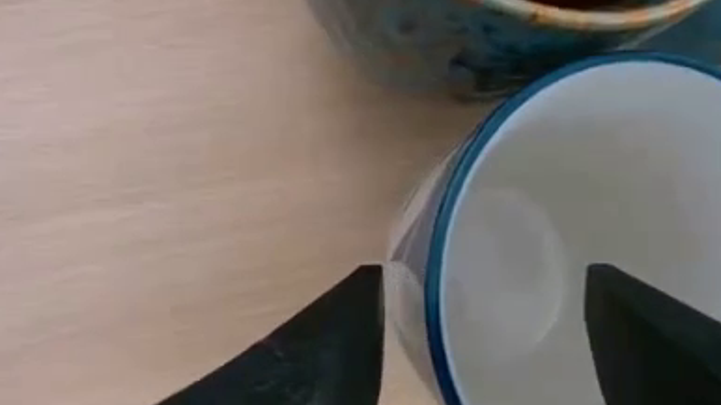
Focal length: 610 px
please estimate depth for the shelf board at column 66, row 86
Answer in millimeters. Maybe 199 mm.
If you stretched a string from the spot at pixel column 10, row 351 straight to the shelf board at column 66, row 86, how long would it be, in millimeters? About 81 mm, straight-line.
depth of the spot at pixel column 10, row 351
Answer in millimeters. 192 mm from the camera.
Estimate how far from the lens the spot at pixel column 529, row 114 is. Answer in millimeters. Around 116 mm.
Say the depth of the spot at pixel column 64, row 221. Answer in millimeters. Roughly 196 mm.
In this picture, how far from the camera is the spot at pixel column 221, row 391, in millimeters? 64 mm, roughly.
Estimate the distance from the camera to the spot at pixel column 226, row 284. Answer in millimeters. That's 200 mm.
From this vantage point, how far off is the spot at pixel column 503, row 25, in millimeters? It's 100 mm away.
